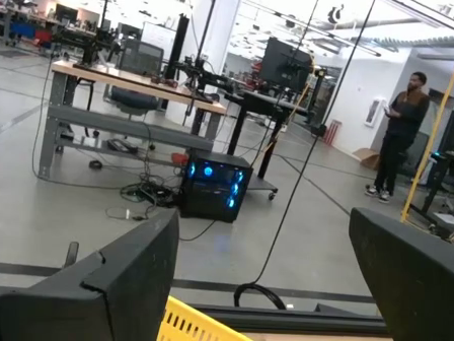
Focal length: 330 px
the yellow tray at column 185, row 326 distance from fingertips (centimeters): 25
